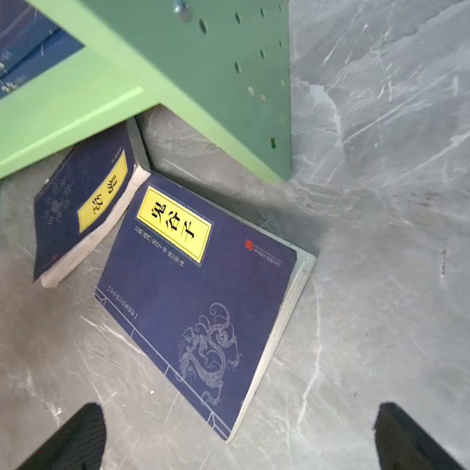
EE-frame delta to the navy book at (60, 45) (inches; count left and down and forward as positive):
(3.4, -3.8, 4.8)
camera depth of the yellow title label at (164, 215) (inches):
11.0
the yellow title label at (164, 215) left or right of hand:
left
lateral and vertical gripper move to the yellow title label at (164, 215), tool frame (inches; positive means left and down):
(2.4, 0.9)
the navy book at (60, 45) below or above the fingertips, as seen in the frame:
above
